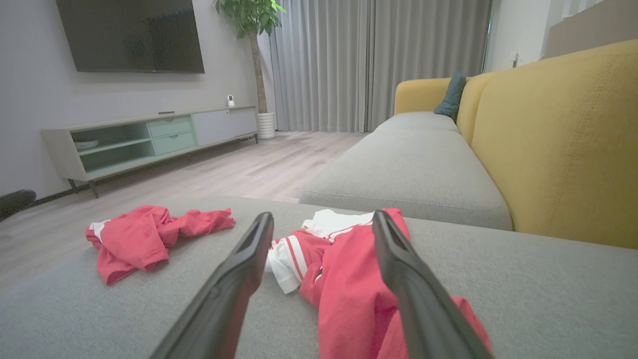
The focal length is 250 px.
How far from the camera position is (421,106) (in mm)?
2612

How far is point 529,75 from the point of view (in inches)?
27.01

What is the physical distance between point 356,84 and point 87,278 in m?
3.858

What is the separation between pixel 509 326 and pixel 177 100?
316.1 cm

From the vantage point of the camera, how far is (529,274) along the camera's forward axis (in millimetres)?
293

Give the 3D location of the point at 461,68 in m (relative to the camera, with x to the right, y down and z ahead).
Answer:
(1.820, -1.687, 3.081)

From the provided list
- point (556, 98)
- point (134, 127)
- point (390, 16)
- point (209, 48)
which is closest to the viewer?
point (556, 98)

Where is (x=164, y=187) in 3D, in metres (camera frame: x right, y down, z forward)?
(-1.198, -0.092, 1.877)

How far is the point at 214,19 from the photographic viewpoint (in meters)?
2.902

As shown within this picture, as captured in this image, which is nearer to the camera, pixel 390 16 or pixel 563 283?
pixel 563 283

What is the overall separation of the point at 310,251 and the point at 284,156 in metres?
2.395

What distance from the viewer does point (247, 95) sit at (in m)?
3.624

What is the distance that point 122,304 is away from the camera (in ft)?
0.983

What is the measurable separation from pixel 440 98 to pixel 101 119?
311.7 centimetres

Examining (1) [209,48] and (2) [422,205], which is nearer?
(2) [422,205]

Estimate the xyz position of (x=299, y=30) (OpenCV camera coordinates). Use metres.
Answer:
(-0.303, -2.564, 3.669)

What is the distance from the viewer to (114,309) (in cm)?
29.3

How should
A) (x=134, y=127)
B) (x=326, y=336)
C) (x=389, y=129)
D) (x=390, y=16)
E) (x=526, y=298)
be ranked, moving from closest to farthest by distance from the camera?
1. (x=326, y=336)
2. (x=526, y=298)
3. (x=389, y=129)
4. (x=134, y=127)
5. (x=390, y=16)

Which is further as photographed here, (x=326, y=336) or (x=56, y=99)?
(x=56, y=99)

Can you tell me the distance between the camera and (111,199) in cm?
169.9

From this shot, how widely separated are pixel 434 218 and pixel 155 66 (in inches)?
109.07

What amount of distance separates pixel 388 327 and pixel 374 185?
544 mm

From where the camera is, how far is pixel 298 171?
207.5cm
